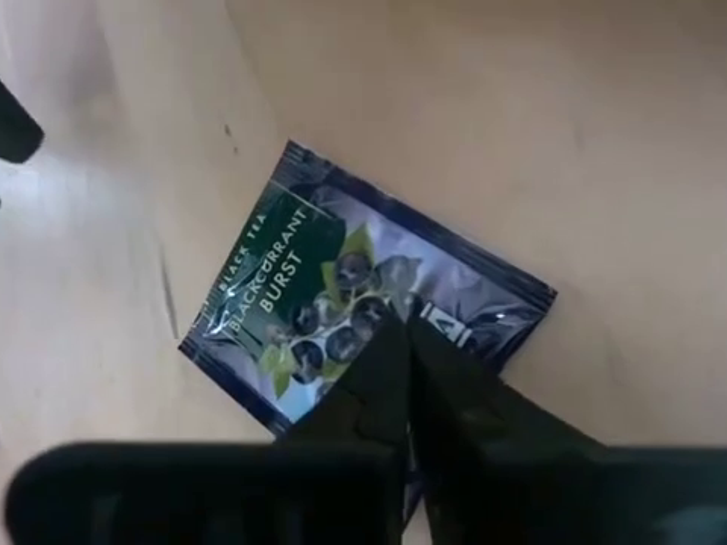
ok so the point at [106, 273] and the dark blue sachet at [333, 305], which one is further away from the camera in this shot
the point at [106, 273]
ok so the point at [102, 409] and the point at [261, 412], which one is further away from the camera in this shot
the point at [102, 409]
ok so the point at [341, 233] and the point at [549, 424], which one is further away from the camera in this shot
the point at [341, 233]
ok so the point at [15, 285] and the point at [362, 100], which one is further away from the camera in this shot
the point at [15, 285]
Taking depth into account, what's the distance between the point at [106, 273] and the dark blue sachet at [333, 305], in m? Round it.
approximately 0.07 m
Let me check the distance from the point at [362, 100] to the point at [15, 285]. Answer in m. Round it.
approximately 0.12 m
